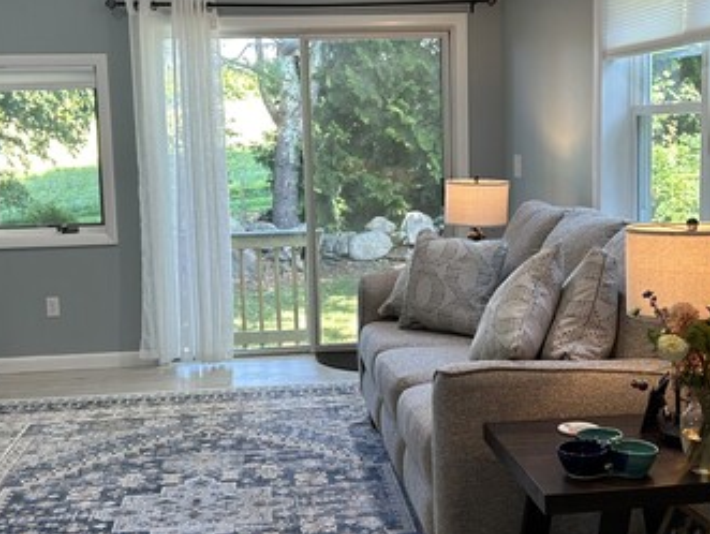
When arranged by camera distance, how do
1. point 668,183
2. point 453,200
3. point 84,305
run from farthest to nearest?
point 84,305 → point 453,200 → point 668,183

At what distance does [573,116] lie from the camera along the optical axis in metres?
4.37

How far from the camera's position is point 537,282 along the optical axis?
305 centimetres

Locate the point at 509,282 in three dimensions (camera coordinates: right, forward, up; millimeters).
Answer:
(523, 3145, -49)

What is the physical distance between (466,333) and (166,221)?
2227 mm

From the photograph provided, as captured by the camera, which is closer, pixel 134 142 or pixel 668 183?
pixel 668 183

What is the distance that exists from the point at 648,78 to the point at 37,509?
9.51 ft

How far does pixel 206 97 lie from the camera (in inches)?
209

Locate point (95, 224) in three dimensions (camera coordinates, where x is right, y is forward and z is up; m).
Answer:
(-1.52, 5.50, 0.26)

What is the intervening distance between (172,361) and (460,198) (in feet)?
6.68

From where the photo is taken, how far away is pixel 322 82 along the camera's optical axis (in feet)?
18.2

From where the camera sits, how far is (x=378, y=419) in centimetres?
381

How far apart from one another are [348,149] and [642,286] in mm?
3474

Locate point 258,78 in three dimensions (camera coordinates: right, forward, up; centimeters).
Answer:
(-58, 556, 113)

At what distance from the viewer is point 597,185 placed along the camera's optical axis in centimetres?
406

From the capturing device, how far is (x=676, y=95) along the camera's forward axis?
351 cm

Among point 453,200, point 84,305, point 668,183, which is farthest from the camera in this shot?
point 84,305

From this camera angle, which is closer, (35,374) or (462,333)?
(462,333)

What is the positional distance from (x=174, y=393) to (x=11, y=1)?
2.40 m

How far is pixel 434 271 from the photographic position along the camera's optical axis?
4.03 metres

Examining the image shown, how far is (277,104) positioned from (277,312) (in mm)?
1331

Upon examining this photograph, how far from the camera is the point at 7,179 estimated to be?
543 cm

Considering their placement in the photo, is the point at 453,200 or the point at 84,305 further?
the point at 84,305
